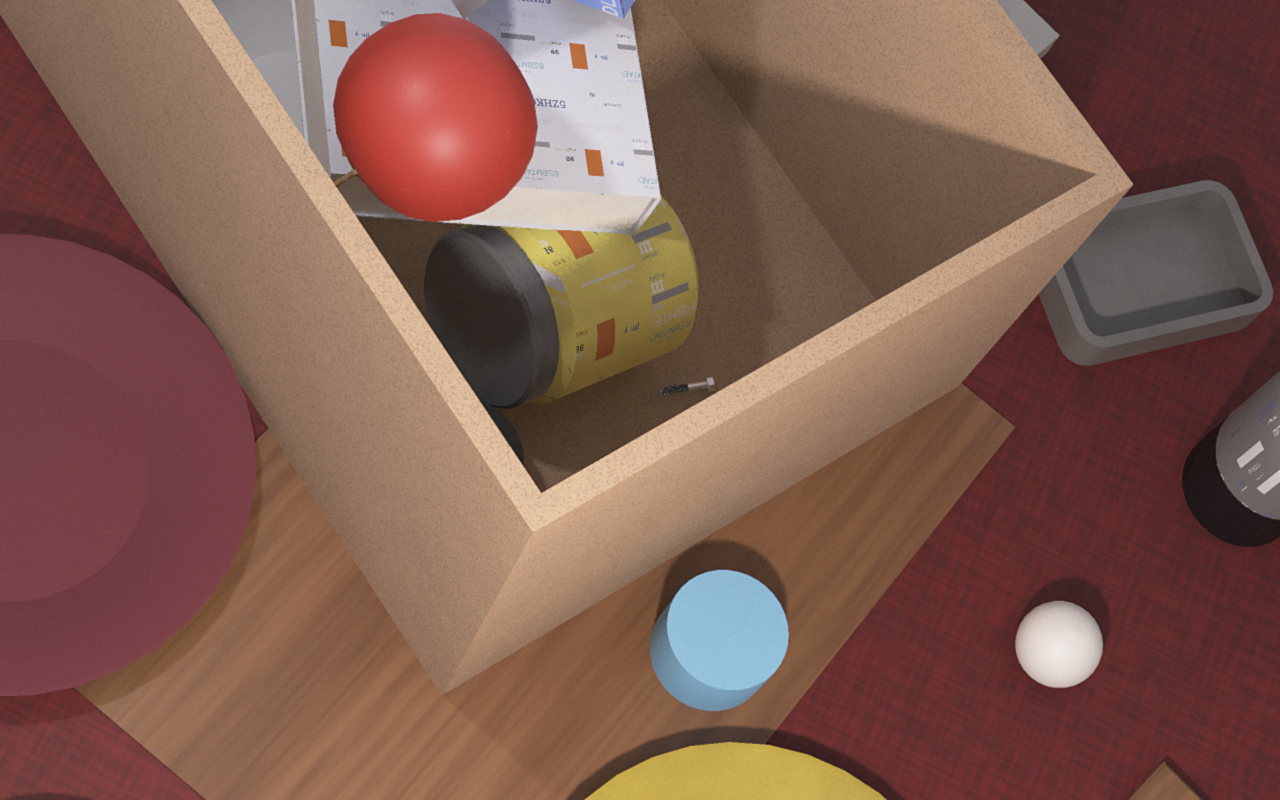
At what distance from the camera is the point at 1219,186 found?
1347 mm

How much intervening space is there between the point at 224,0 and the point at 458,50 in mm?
245

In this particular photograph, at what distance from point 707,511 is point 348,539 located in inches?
6.29

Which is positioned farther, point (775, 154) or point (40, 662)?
point (775, 154)

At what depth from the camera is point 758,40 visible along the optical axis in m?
1.276

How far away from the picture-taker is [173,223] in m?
1.182

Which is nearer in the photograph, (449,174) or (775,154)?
(449,174)

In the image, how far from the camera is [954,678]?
1240mm

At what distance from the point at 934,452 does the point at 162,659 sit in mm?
377

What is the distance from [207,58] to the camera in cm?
103.6

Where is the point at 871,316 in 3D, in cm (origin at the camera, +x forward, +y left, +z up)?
(104.8, -9.0, 3.3)

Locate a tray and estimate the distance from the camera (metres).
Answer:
[1158, 276], 1.343 metres

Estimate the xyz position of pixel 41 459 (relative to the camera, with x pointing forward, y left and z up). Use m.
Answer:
(1.177, 0.263, -0.026)

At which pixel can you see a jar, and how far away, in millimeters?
[558,304], 1155 millimeters

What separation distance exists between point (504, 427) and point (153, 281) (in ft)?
0.571

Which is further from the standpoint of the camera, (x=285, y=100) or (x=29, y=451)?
(x=285, y=100)

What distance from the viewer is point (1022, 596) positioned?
1.263 meters

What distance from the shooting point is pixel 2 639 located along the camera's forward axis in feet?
3.730

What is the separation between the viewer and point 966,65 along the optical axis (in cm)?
113.8
